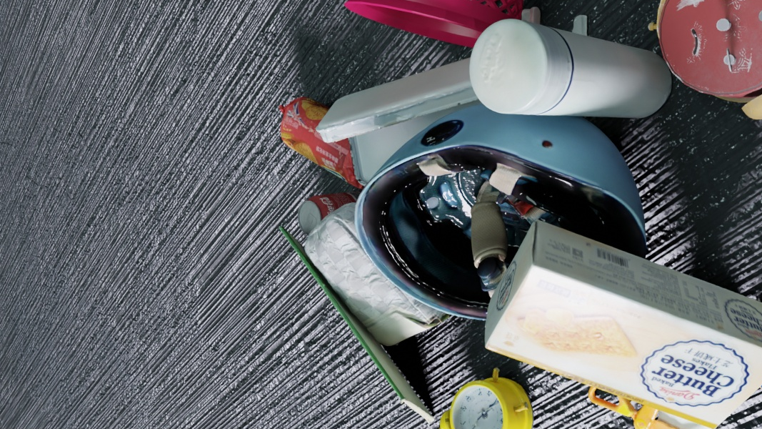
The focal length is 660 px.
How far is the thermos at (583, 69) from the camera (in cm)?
53.5
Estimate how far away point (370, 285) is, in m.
0.701
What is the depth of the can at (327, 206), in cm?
83.1
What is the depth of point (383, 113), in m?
0.672
